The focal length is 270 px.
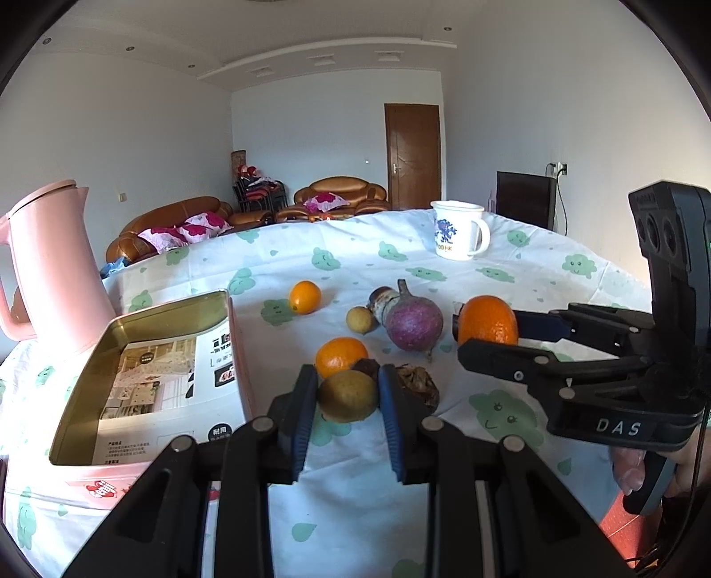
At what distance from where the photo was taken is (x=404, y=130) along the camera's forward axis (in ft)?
11.844

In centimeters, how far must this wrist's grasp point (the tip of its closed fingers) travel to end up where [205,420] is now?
12.2

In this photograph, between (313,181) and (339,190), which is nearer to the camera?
(339,190)

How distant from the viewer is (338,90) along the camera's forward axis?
3367 mm

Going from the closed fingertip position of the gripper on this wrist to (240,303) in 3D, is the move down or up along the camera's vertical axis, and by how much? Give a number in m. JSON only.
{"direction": "up", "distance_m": 0.036}

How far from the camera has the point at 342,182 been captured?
371.3cm

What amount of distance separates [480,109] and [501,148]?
2.279ft

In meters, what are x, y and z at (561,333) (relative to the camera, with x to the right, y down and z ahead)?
(0.138, 0.019, 0.134)

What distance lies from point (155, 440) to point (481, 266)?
490 millimetres

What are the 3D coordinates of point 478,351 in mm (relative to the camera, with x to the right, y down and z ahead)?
(68, 24, 128)

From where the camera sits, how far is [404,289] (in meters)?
0.237

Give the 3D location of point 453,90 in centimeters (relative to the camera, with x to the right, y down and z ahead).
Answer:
(149.2, -301.4, 273.0)

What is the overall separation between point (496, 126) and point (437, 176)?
192.6cm

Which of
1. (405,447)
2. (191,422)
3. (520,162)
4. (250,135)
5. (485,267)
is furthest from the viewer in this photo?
(250,135)

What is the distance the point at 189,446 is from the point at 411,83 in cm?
487.1

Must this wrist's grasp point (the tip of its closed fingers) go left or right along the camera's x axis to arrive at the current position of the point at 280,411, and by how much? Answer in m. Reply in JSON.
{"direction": "left", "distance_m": 0.023}

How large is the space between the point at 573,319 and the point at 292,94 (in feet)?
16.076

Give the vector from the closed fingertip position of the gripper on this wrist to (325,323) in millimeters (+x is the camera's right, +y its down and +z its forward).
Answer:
(-23, -14, 152)

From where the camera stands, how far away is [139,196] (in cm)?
214.5

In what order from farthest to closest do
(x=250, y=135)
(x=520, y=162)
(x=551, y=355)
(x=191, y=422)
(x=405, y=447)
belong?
(x=250, y=135) > (x=520, y=162) > (x=191, y=422) > (x=551, y=355) > (x=405, y=447)

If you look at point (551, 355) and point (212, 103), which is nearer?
point (551, 355)

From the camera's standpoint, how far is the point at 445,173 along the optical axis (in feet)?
12.653

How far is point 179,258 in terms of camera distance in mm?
391

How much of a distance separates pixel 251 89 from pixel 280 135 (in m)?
1.154

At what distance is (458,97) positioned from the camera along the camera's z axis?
2.676 metres

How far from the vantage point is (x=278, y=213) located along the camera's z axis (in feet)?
11.351

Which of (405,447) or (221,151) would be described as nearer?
(405,447)
